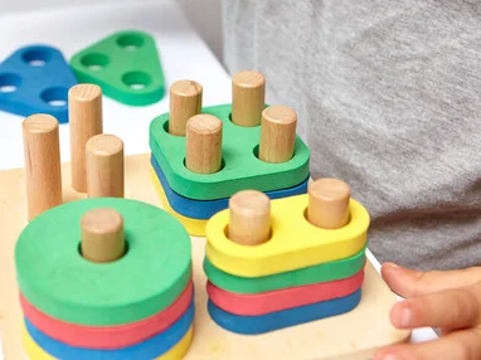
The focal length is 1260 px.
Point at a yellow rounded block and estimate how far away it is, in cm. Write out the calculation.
Position in the image: (286, 241)
Opposite edges: (207, 252), (368, 228)
Size in pixels = sqrt((368 - 207)**2 + (252 - 228)**2) = 163 px
True size ~ 5.6 cm
Depth = focal length * true size / size in pixels = 1260 * 5.6 / 163 = 43.3 cm
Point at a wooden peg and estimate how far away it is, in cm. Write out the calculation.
Position in the image: (42, 164)
Opposite edges: (40, 113), (43, 212)
Size in pixels = sqrt((43 - 40)**2 + (212 - 113)**2) = 99 px
True size ~ 3.7 cm
Depth = focal length * true size / size in pixels = 1260 * 3.7 / 99 = 47.1 cm
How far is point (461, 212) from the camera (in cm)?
59.9
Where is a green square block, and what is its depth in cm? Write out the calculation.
Position in the image: (232, 159)
Opposite edges: (151, 151), (307, 171)
Size in pixels = sqrt((307 - 151)**2 + (171 - 151)**2) = 157 px
True size ~ 6.0 cm
Depth = focal length * true size / size in pixels = 1260 * 6.0 / 157 = 48.2 cm
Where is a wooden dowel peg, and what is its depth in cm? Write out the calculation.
Position in the image: (83, 127)
Opposite edges: (77, 190), (87, 84)
Size in pixels = sqrt((87 - 77)**2 + (190 - 84)**2) = 106 px
True size ~ 4.2 cm
Depth = focal length * true size / size in pixels = 1260 * 4.2 / 106 = 49.9 cm
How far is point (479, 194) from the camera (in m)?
0.583
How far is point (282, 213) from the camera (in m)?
0.446
